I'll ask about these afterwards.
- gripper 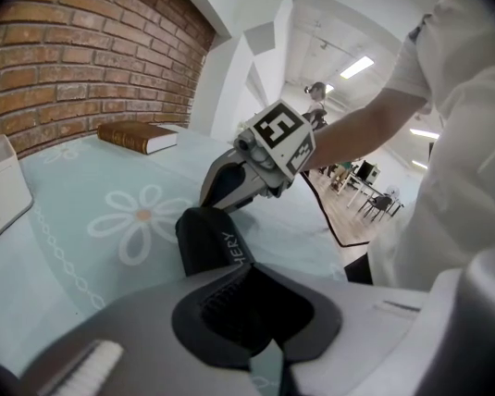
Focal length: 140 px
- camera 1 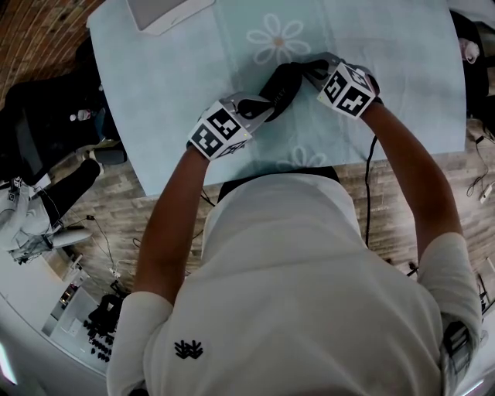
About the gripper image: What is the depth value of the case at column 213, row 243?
12.5 cm

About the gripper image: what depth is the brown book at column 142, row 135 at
29.7 cm

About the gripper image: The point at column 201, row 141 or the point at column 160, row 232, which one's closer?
The point at column 160, row 232

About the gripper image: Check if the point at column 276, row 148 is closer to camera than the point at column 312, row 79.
Yep

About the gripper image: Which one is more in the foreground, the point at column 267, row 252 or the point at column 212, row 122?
The point at column 267, row 252

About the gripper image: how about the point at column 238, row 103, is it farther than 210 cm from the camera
Nope

